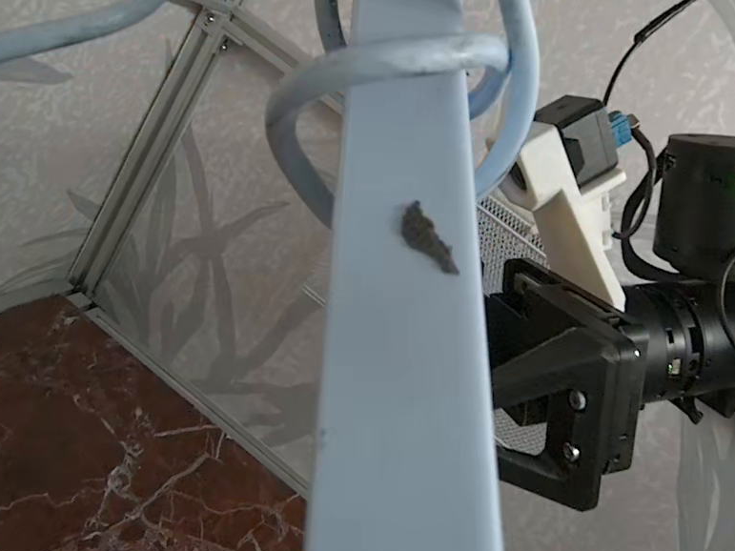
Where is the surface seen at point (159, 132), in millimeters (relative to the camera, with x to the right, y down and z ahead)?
(-254, -169, 806)

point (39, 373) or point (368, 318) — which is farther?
point (39, 373)

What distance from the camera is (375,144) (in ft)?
0.38

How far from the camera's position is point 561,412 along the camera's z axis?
25.6 centimetres

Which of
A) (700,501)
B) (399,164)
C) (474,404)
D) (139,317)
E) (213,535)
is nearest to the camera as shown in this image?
(474,404)

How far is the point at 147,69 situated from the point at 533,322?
0.61m

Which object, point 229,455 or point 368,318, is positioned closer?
point 368,318

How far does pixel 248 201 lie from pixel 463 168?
2.380ft

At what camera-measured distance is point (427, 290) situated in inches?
3.90

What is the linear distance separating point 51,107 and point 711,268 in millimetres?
620

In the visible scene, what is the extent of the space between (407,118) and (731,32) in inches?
26.35

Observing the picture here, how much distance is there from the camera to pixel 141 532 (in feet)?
1.97

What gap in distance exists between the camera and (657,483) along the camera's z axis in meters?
0.73

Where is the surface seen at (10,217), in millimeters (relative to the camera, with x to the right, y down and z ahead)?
(-377, -60, 707)

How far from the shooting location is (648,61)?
2.163 ft

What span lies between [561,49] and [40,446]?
63.7 centimetres

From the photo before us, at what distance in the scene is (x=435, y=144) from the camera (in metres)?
0.12

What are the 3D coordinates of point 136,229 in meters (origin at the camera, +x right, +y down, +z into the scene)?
(-0.299, -0.060, 0.865)

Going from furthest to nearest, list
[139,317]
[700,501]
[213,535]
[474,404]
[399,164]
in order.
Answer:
[139,317] → [700,501] → [213,535] → [399,164] → [474,404]

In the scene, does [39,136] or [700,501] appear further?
[700,501]

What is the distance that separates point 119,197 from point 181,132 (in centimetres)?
11.1

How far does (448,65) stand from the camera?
0.12m

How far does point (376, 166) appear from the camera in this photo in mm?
113
